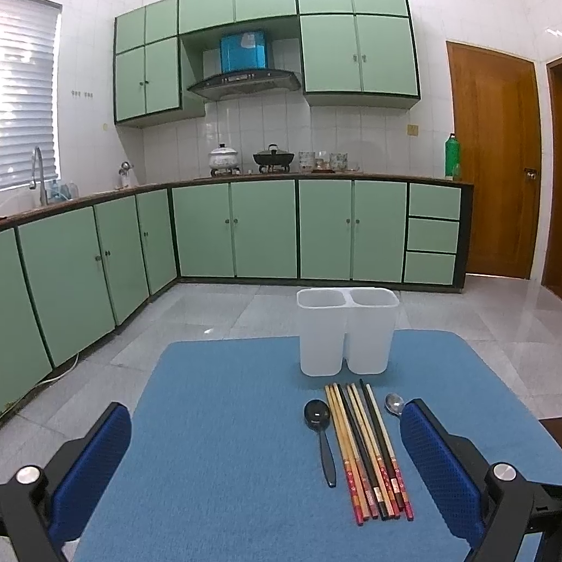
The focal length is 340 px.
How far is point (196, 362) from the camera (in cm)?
56.5
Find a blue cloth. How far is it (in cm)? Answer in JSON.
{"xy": [218, 532], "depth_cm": 27.0}
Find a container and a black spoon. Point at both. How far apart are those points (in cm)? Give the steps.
Container: at (321, 311), depth ≈ 45.9 cm
Black spoon: at (315, 409), depth ≈ 42.4 cm
Difference in the image plane ≈ 12.9 cm
Depth difference = 45.9 − 42.4 = 3.5 cm
Distance = √(difference in the image plane² + depth difference²) = √(12.9² + 3.5²) = 13.4 cm
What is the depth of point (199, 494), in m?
0.315
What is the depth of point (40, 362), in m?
1.238
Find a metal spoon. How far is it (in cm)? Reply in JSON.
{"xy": [394, 402], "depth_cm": 43.1}
